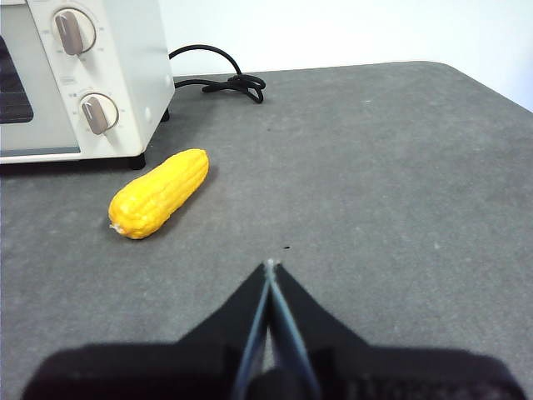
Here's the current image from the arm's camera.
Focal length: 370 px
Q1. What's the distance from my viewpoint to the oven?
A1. 35.0 cm

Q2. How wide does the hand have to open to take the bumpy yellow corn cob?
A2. 4.2 cm

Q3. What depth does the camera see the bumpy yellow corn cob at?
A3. 32.8 cm

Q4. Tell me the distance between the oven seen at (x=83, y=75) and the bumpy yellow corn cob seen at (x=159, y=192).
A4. 13.5 cm

